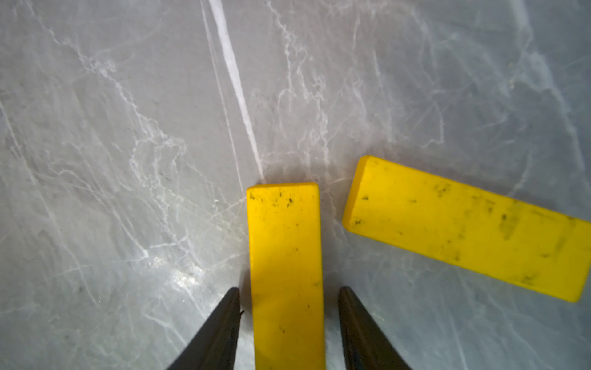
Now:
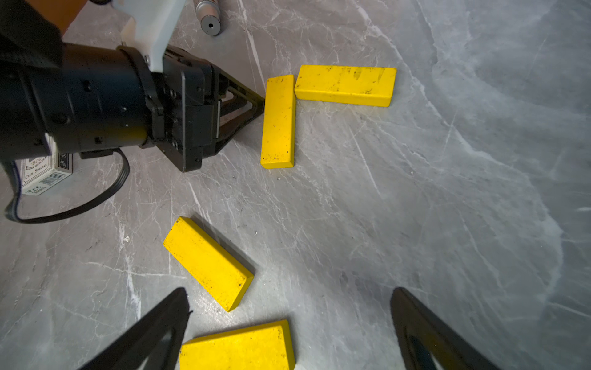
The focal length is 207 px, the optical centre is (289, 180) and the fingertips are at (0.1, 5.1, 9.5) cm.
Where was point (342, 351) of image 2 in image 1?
out of view
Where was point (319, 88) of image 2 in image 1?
[413, 243]
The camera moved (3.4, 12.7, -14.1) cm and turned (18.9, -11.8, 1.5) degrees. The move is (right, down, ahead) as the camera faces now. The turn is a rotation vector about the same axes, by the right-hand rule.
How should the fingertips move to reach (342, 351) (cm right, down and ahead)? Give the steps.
Same point in image 1: out of view, so can't triangulate
Depth by eye ≈ 15.2 cm
Right of the camera ≈ 3.9 cm
Down from the camera ≈ 11.7 cm
Offset = (right, down, depth) − fingertips = (3.9, 11.7, 15.2) − (0.1, 5.1, 9.5) = (3.8, 6.6, 5.7) cm
Would the fingertips close on that exact spot? no
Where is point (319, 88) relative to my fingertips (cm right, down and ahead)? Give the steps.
Same point in image 1: (413, 243)
Lens distortion: small
With the camera's turn undone = (413, 243) rotated by (-18.9, 11.8, -1.5) degrees = (519, 347)
Parallax in y = 347 − 88 = 259 px
Pixels from centre = 347 − 180 = 167 px
Depth = (focal length × move down − pixels from centre × move ahead) ÷ parallax = (207 × 12.7 − 167 × (-14.1)) ÷ 259 = (2628.9 − (-2354.7)) ÷ 259 = 4983.6 ÷ 259 = 19.2 cm
Right of the camera ≈ 2.8 cm
Down from the camera ≈ -7.9 cm
Offset = (right, down, depth) − fingertips = (2.8, -7.9, 19.2) − (0.1, 5.1, 9.5) = (2.7, -13.0, 9.7) cm
Would the fingertips close on that exact spot? no
